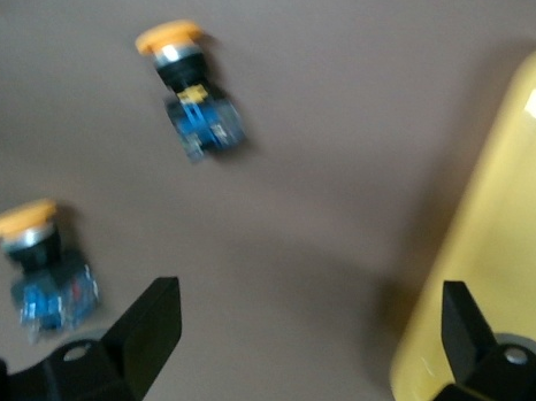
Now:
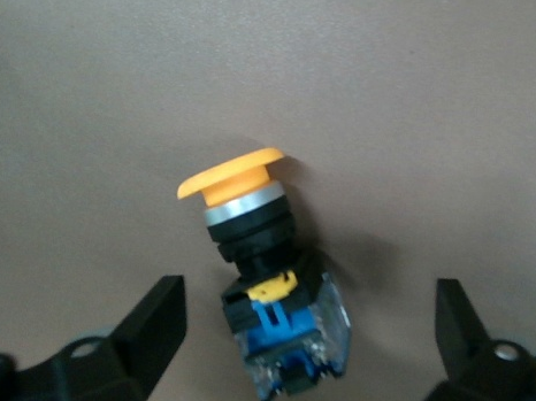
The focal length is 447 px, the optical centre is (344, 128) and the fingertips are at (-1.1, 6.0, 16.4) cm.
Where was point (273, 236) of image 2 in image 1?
[193, 74]
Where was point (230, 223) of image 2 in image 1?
[169, 66]
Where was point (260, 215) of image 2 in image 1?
[187, 62]
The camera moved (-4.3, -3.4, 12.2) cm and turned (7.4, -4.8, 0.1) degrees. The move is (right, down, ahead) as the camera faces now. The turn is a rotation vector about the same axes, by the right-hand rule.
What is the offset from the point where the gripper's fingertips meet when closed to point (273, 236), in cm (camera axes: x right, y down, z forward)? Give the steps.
Match in image 1: (193, 74)
Lens distortion: small
With the camera's turn undone = (193, 74) rotated by (-7.4, 4.8, -0.1) degrees = (235, 133)
Parallax in y = 133 - 236 = -103 px
Pixels from centre = 133 - 128 = 5 px
Depth = (focal length · move down - pixels from centre · move ahead) / parallax = (447 · (-3.4) - 5 · 12.2) / (-103) = (-1519.8 - 61) / (-103) = -1580.8 / (-103) = 15.3 cm
Right of the camera = (x - centre x) · depth / focal length = (273 - 344) · 15.3 / 447 = -2.4 cm
Down from the camera = (y - centre y) · depth / focal length = (236 - 128) · 15.3 / 447 = 3.7 cm
Offset = (right, down, depth) - fingertips = (-2.4, 3.7, 15.3) - (-1.1, 6.0, 16.4) = (-1.3, -2.3, -1.1) cm
If I closed now, would that point be between the fingertips? no
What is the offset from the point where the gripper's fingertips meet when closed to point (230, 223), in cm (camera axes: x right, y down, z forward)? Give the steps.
Match in image 1: (169, 66)
Lens distortion: small
With the camera's turn undone = (169, 66) rotated by (-7.4, 4.8, -0.1) degrees = (212, 125)
Parallax in y = 125 - 223 = -98 px
Pixels from centre = 125 - 128 = -3 px
Depth = (focal length · move down - pixels from centre · move ahead) / parallax = (447 · (-3.4) - (-3) · 12.2) / (-98) = (-1519.8 - (-36.6)) / (-98) = -1483.2 / (-98) = 15.1 cm
Right of the camera = (x - centre x) · depth / focal length = (230 - 344) · 15.1 / 447 = -3.9 cm
Down from the camera = (y - centre y) · depth / focal length = (223 - 128) · 15.1 / 447 = 3.2 cm
Offset = (right, down, depth) - fingertips = (-3.9, 3.2, 15.1) - (-1.1, 6.0, 16.4) = (-2.8, -2.8, -1.3) cm
If I closed now, would that point be between the fingertips? no
